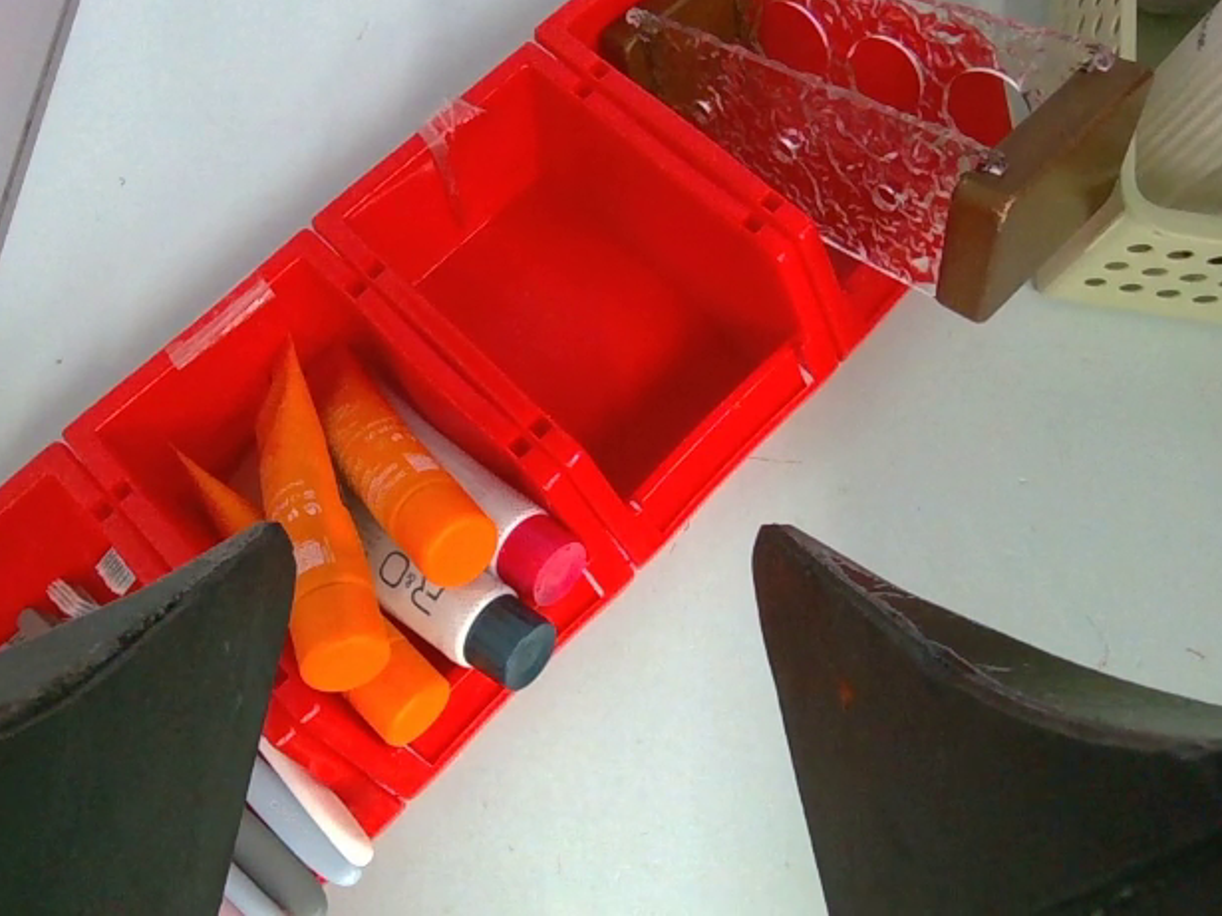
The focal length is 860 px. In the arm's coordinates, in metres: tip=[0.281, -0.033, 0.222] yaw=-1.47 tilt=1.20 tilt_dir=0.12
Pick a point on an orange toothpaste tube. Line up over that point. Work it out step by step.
Orange toothpaste tube: pixel (420, 503)
Where the gripper would land: (555, 637)
Error right in the picture ≈ -0.043 m
Error up in the picture ≈ 0.042 m
Picture right, in the arm's axes = (cos(yaw), sin(yaw)) = (cos(-1.47), sin(-1.47)) = (0.101, -0.995)
Picture up, in the arm's axes = (-sin(yaw), cos(yaw)) = (0.995, 0.101)
Move = error right × picture right + error up × picture up = -0.043 × (0.101, -0.995) + 0.042 × (0.995, 0.101) = (0.037, 0.047) m
New position = tip + move = (0.281, -0.033) + (0.037, 0.047) = (0.318, 0.014) m
Distance to move = √(0.037² + 0.047²) = 0.060 m
Lined up before moving (within 0.02 m)? 0.060 ≥ 0.02, so no
